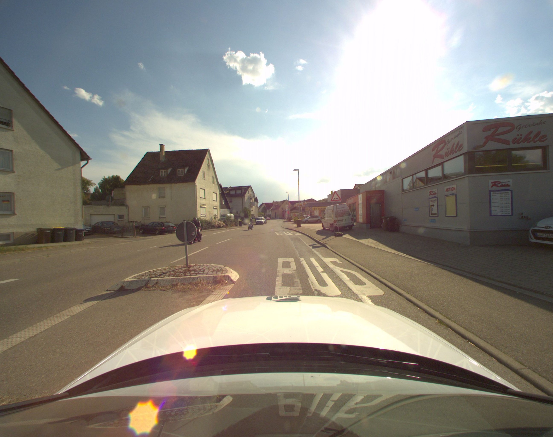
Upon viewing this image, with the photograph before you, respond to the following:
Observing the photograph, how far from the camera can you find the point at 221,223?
31.9 metres

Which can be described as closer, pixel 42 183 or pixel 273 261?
pixel 273 261

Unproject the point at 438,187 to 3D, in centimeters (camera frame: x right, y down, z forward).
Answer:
(752, -141, 981)

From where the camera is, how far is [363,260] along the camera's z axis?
274 inches

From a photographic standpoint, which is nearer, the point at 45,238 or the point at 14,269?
the point at 14,269

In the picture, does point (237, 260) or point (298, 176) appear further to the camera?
point (298, 176)

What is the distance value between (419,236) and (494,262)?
570cm

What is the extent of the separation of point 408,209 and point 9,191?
25.2 m

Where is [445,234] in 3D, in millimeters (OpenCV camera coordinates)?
(7454, 762, 9325)

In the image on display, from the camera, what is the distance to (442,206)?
9600mm

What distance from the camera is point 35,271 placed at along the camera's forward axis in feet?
20.8

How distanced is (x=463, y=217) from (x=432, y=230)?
211 centimetres

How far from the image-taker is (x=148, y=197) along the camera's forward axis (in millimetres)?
29079

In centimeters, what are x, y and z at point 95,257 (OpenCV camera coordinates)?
(-778, 168, 871)

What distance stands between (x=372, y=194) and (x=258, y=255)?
1273cm

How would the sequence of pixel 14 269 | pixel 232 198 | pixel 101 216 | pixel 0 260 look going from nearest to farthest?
1. pixel 14 269
2. pixel 0 260
3. pixel 101 216
4. pixel 232 198

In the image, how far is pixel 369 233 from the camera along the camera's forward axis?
14.2 m

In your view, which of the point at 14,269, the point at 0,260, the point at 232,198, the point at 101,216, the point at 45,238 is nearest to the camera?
the point at 14,269

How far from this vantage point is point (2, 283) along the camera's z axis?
5.09m

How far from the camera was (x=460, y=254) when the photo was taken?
687 centimetres

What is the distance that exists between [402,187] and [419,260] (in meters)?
8.70

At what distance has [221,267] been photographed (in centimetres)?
581

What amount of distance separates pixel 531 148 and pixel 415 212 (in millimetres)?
5161
